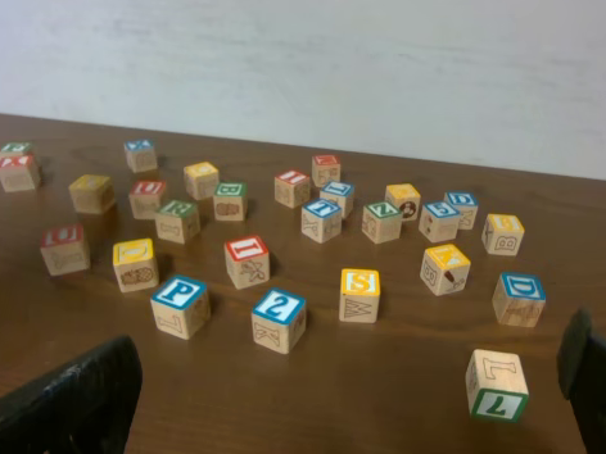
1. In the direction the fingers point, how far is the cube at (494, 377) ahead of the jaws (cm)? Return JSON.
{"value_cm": 12.4}
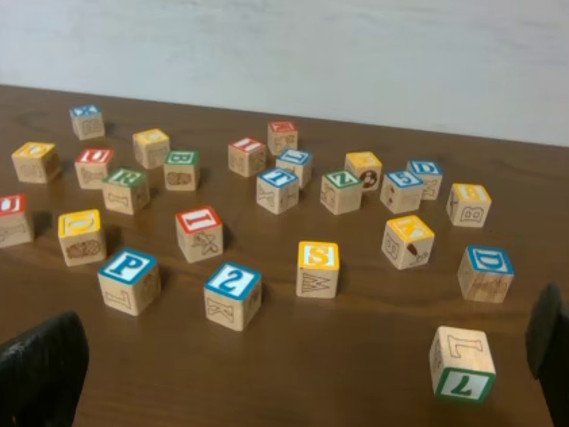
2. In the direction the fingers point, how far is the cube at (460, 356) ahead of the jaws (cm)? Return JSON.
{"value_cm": 12.4}
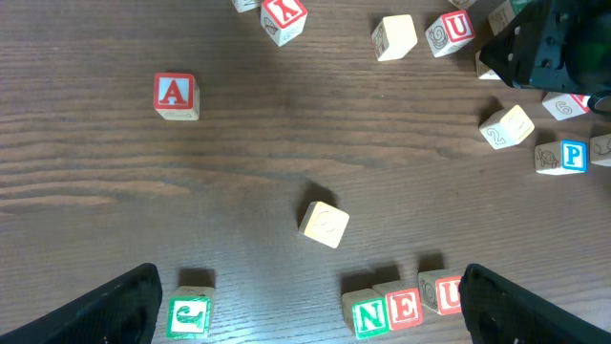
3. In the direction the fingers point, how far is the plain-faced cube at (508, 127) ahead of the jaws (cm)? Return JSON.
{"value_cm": 21.7}
